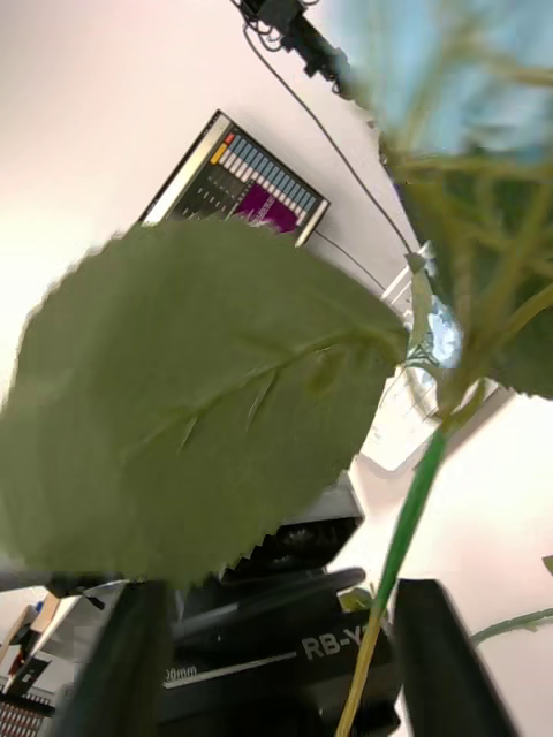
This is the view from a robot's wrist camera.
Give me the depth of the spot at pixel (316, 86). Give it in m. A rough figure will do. 2.1 m.
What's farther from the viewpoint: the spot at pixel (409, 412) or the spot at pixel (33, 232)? The spot at pixel (33, 232).
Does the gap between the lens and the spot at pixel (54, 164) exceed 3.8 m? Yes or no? No.
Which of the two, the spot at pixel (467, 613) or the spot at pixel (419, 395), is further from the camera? The spot at pixel (419, 395).
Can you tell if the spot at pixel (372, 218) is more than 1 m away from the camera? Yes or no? Yes.
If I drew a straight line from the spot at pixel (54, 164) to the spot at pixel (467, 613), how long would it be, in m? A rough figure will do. 2.4 m.
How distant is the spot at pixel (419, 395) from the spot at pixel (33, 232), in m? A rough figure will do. 2.1 m.
